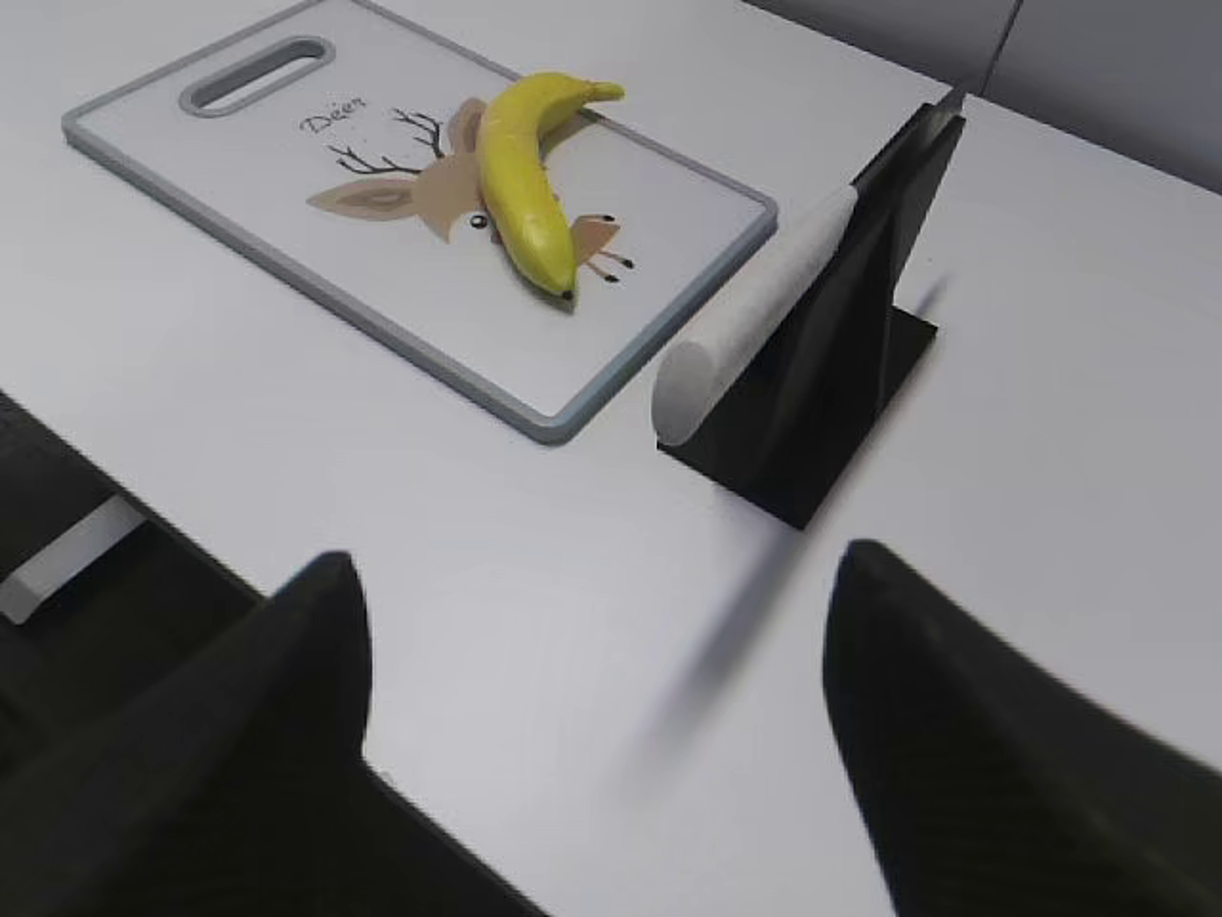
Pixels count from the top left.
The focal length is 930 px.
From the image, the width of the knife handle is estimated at 22 millimeters.
